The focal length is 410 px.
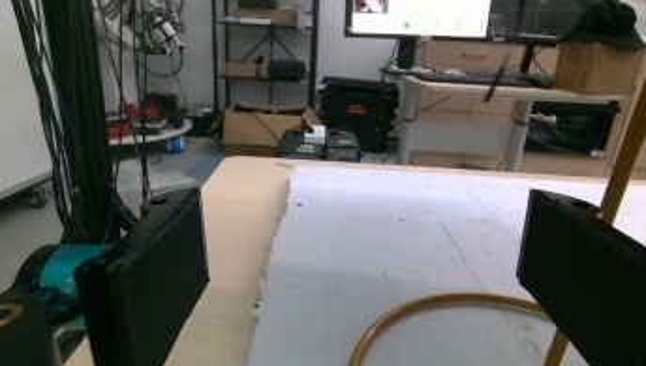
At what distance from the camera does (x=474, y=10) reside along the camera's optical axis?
1.771m

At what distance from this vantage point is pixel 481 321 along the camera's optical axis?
9.15 inches

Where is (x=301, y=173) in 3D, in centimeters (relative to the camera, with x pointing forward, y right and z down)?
(46.9, -2.5, -1.1)

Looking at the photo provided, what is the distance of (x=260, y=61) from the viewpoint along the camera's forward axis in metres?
3.334

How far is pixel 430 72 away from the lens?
175.3cm

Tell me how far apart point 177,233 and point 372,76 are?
3471 millimetres

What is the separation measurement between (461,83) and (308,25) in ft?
6.317

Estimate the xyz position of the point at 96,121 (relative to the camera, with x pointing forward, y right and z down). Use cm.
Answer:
(112.7, -62.6, -17.1)

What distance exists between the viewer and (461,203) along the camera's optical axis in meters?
0.402

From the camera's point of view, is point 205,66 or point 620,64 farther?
point 205,66

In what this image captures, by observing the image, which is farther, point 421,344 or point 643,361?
point 421,344

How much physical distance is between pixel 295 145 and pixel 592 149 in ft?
7.520

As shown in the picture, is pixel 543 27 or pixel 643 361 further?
pixel 543 27

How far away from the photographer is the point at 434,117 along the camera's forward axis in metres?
2.649

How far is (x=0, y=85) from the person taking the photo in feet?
5.688

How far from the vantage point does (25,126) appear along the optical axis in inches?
73.74

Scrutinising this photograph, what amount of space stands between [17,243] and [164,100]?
5.692 ft

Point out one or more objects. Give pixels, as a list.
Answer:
- gold wire stand [449,340]
